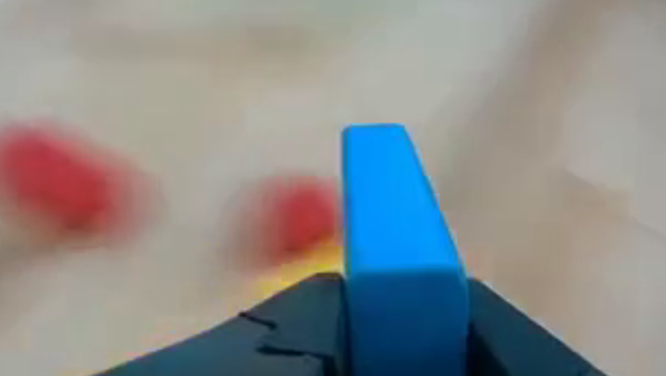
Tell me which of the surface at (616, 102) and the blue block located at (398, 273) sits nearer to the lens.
the blue block located at (398, 273)

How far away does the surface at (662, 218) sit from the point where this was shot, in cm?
34.4 centimetres

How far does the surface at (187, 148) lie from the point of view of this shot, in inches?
12.8 inches

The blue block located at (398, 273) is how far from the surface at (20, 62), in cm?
31.9 centimetres

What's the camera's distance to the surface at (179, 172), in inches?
12.4 inches

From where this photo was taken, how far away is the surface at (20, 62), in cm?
35.0 centimetres

